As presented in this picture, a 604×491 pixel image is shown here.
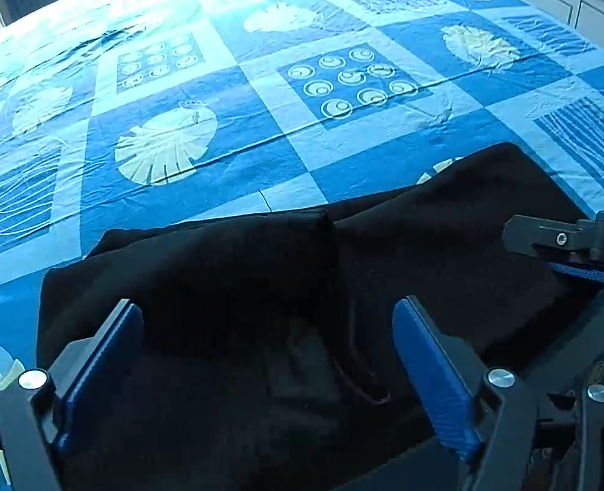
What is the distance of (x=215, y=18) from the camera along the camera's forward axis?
60.1 cm

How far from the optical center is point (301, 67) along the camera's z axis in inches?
17.76

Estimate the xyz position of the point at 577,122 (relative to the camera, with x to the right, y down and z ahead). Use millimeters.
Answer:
(342, -135, 352)

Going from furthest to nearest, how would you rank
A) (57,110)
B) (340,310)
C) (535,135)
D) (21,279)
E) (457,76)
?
(57,110) → (457,76) → (535,135) → (21,279) → (340,310)

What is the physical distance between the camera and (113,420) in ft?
0.636

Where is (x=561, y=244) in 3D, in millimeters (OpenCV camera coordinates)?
(112, 3, 134)

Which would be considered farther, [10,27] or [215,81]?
[10,27]

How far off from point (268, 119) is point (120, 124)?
194mm

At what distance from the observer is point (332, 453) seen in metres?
0.187

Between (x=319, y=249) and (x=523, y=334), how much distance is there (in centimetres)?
14.4

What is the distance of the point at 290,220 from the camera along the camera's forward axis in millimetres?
223

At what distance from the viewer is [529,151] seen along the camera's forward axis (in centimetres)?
32.9

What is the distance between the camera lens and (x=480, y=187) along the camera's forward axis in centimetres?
26.3

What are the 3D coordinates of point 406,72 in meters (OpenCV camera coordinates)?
(0.136, -0.213, 0.427)

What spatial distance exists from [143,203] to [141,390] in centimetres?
18.9

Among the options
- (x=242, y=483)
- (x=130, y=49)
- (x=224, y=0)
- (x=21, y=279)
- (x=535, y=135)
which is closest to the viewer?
(x=242, y=483)

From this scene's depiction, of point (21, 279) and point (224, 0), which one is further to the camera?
point (224, 0)

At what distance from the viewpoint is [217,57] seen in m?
0.498

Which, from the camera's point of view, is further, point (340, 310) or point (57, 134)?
point (57, 134)

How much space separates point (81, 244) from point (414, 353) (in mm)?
313

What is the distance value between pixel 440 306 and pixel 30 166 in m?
0.488

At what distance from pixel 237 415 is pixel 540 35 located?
28.06 inches

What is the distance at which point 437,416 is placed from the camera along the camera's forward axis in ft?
0.271
